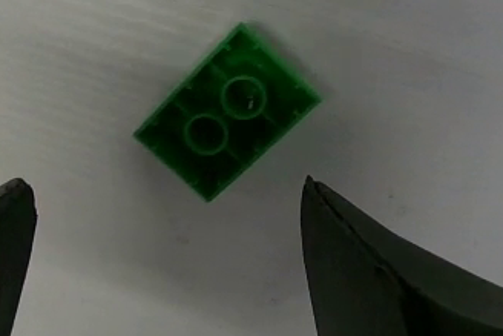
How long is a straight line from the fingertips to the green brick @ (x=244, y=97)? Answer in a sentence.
The straight-line distance between the gripper tips and the green brick @ (x=244, y=97) is 43 mm.
